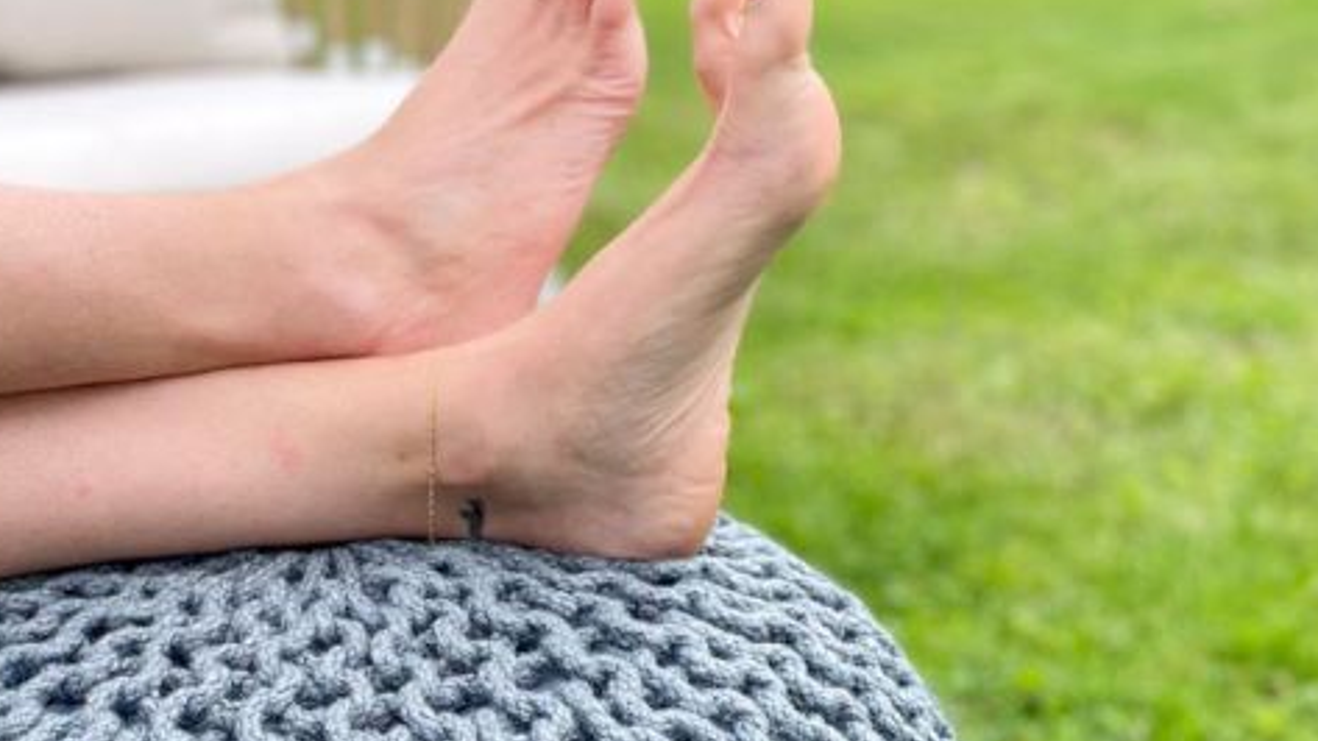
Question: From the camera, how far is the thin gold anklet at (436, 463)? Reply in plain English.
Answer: The estimated depth of the thin gold anklet at (436, 463) from the camera is 1.39 meters.

